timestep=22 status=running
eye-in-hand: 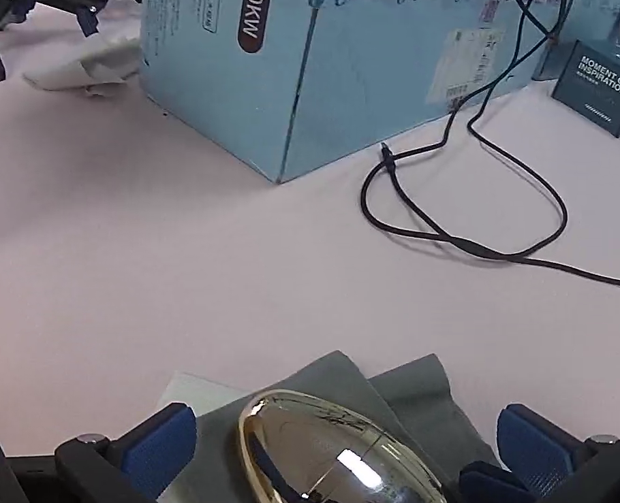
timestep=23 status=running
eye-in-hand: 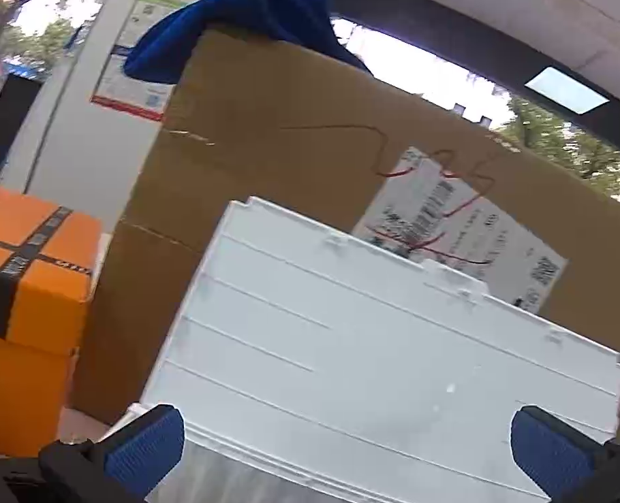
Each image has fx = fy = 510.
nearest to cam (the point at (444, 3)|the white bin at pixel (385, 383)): the white bin at pixel (385, 383)
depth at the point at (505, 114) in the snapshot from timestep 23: 3.753 meters
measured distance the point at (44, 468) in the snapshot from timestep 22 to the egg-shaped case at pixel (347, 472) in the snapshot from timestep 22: 0.092 meters
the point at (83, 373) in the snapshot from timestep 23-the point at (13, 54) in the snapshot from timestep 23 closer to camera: the point at (83, 373) in the snapshot from timestep 23
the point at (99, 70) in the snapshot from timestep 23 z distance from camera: 1.537 meters
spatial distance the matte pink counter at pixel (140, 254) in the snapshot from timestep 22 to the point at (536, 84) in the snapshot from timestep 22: 0.616 meters
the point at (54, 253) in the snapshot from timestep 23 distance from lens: 0.310 meters
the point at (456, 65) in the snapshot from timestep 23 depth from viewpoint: 3.661 meters
